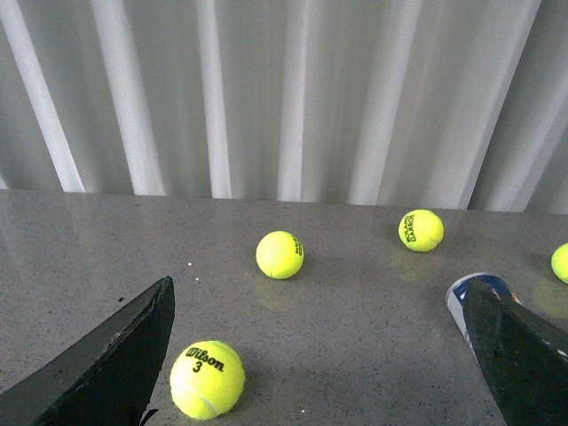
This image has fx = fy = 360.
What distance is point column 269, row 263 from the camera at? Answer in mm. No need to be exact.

485 millimeters

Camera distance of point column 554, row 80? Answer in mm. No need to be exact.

593 millimeters

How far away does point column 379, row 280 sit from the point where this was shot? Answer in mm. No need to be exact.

527 millimeters

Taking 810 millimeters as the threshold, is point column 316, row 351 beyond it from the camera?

no

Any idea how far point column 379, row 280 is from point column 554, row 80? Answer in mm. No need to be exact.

457 millimeters

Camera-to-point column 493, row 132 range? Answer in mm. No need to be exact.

637 millimeters

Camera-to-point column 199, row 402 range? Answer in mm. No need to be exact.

307 millimeters

